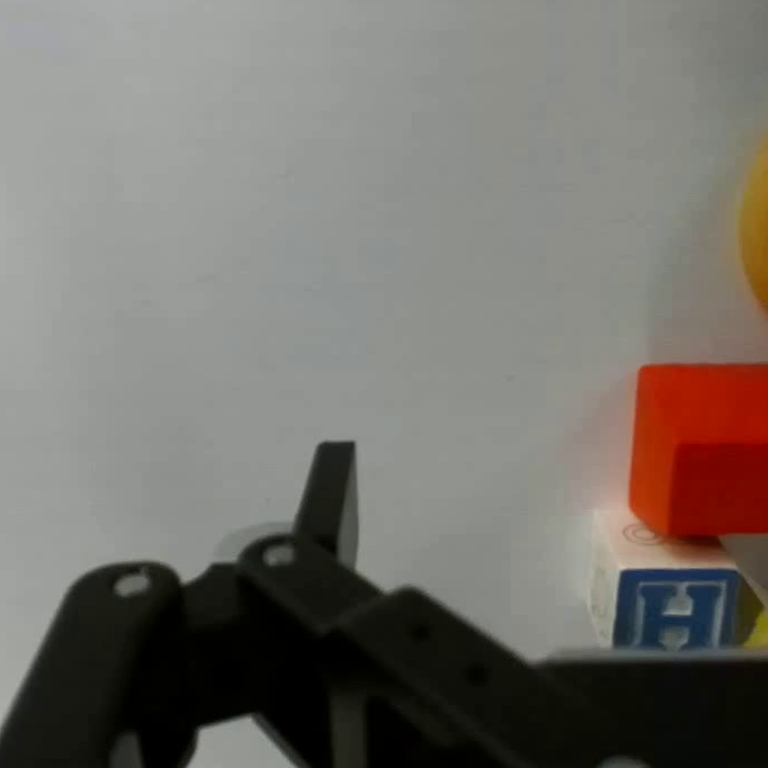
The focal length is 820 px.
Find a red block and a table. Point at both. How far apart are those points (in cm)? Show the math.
Red block: at (725, 449), depth ~ 17.7 cm
Table: at (173, 240), depth ~ 19.6 cm
Difference across the image ~ 13.3 cm
Depth difference = 19.6 - 17.7 = 1.9 cm
Total distance = sqrt(difference across the image**2 + depth difference**2) = sqrt(13.3**2 + 1.9**2) = 13.4 cm
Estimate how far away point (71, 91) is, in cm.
18.5
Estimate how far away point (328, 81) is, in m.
0.185
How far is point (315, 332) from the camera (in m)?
0.203
